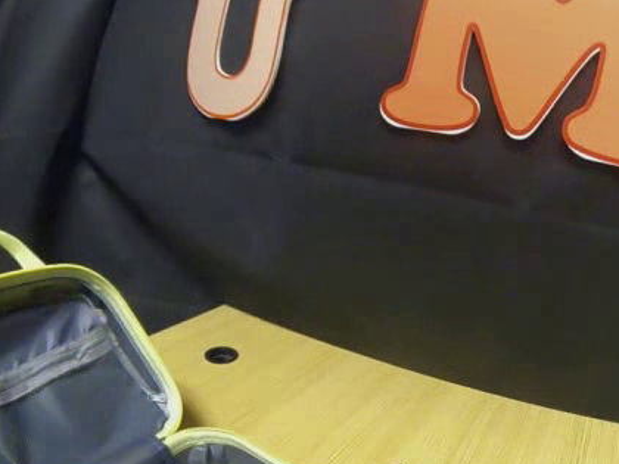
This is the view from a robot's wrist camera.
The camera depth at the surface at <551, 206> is 43.8cm.
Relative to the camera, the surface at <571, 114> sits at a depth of 39.7cm.
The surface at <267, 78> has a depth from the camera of 63.0cm.
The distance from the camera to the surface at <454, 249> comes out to 52.6cm.
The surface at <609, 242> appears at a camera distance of 40.8cm.
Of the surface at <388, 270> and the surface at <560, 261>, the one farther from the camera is the surface at <388, 270>.
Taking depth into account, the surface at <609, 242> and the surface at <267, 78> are 49.4cm apart.
